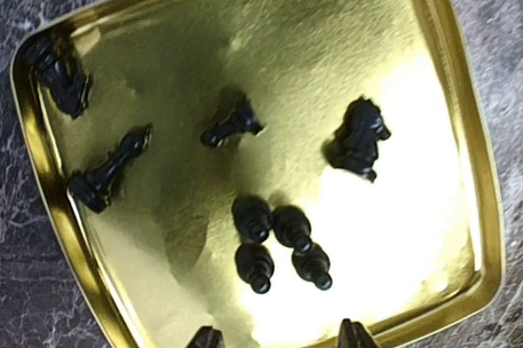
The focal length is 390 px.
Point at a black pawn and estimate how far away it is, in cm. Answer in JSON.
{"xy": [255, 268], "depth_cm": 14.6}
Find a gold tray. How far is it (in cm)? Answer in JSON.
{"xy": [311, 25], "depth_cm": 15.0}
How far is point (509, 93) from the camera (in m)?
0.164
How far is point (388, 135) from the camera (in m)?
0.150
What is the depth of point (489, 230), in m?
0.160
